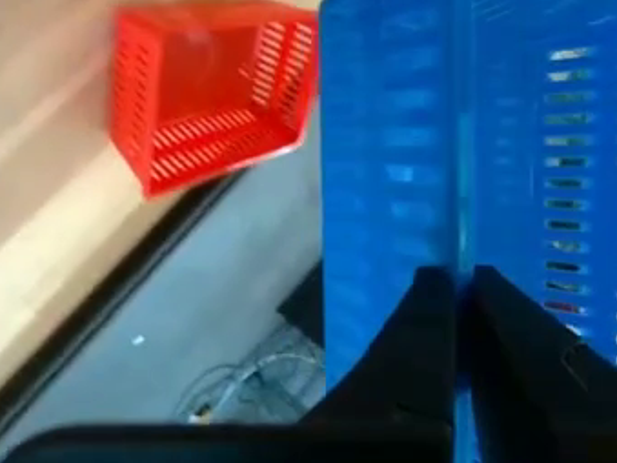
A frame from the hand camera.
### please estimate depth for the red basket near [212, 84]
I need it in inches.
17.4 inches

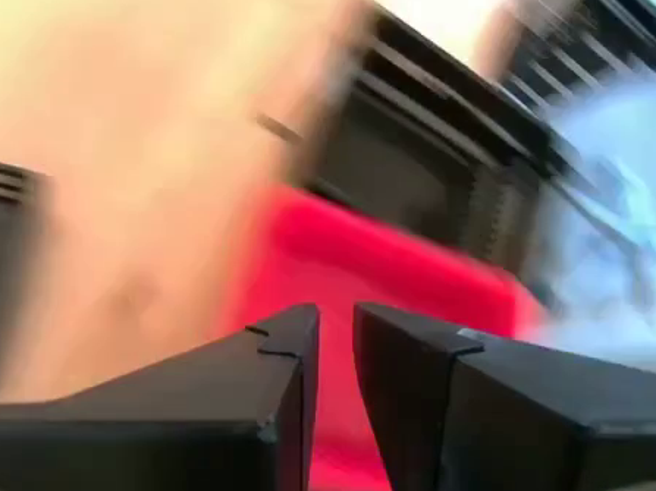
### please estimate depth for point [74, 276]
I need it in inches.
13.7 inches

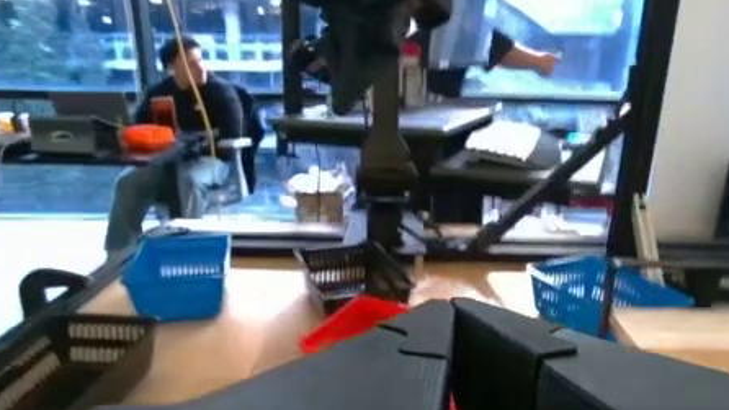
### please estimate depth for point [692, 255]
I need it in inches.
32.4 inches

